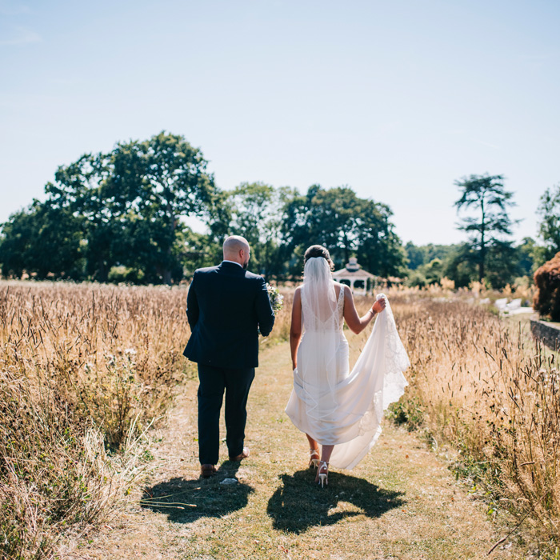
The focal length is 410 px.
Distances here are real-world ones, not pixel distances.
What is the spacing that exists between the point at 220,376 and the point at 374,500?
1.85 m

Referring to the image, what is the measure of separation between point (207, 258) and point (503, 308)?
35927 mm

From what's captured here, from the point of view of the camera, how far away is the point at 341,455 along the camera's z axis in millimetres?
4277

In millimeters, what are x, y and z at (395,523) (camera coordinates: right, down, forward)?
(954, 2010, 3375)

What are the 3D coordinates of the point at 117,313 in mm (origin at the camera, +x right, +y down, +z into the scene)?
(-2670, 544, 6707)

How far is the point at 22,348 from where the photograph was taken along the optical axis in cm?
435

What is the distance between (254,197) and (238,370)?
51.7 m

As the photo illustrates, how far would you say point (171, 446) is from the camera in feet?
16.0

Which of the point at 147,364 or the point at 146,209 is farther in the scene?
the point at 146,209

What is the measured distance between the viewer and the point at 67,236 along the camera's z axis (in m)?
39.9

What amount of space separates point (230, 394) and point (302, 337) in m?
0.95

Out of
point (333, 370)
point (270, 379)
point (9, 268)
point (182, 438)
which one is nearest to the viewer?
point (333, 370)

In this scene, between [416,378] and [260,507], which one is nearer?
[260,507]

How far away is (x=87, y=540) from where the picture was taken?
9.07 feet

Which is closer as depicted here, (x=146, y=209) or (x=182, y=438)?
(x=182, y=438)

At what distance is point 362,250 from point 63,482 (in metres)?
47.9

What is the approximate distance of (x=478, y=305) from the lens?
52.1 ft

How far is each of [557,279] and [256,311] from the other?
13.0 m

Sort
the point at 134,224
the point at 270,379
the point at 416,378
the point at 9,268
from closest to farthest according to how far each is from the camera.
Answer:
the point at 416,378
the point at 270,379
the point at 134,224
the point at 9,268

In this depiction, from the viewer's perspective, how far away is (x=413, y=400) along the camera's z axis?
6.11 m

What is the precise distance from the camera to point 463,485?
403 cm

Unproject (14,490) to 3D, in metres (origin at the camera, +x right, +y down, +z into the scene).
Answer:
(-1.69, 1.33, 2.60)

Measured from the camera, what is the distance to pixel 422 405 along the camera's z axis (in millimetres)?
5859
